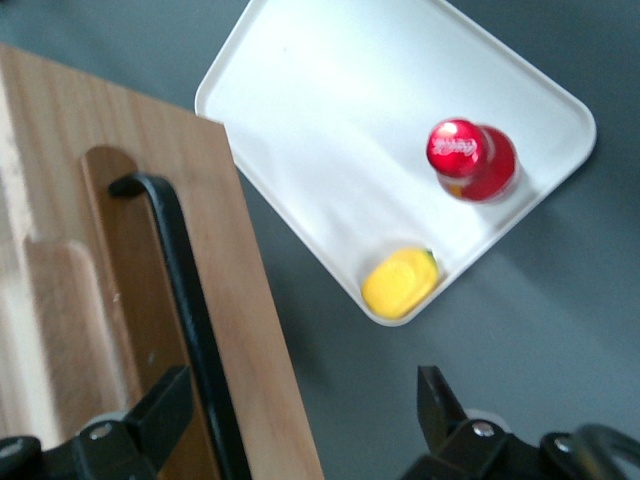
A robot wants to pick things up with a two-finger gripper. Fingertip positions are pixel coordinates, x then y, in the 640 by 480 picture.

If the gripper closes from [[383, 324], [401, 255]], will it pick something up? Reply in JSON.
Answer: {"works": false, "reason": "finger_hits_object"}

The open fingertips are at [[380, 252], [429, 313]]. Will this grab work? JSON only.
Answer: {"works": true}

